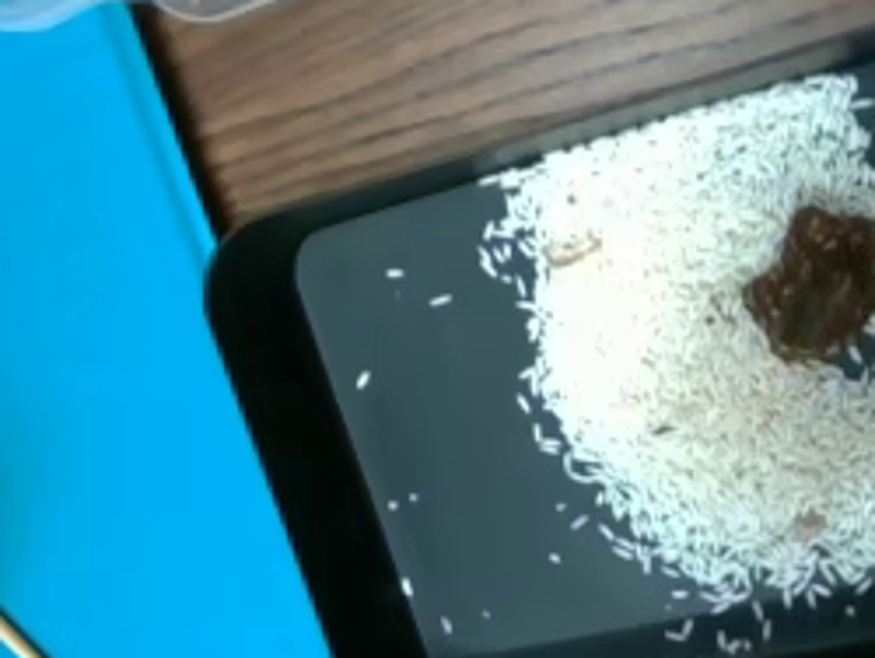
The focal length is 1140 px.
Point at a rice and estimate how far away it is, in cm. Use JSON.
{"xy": [729, 442], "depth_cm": 33.4}
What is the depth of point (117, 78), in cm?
34.6
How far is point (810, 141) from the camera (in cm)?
30.7
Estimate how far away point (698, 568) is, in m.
0.348
